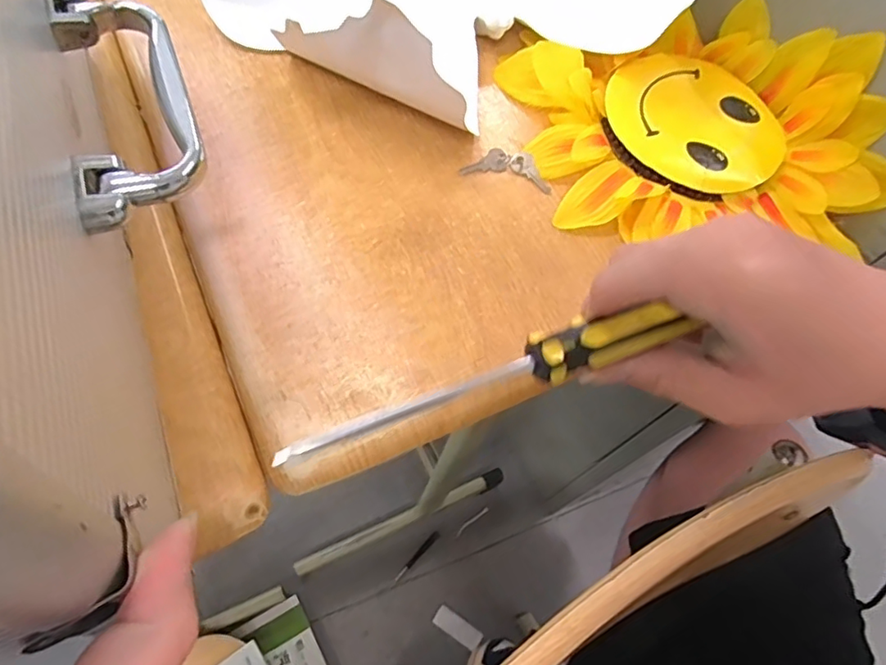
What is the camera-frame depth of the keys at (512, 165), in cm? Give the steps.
Opposite edges: (460, 169), (551, 191)
Real size across the view ≈ 6.1 cm
Size in pixels = √((551 - 460)² + (191 - 169)²) = 94 px
Focal length ≈ 560 px
Distance = focal length × real size / size in pixels = 560 × 6.1 / 94 = 36.3 cm
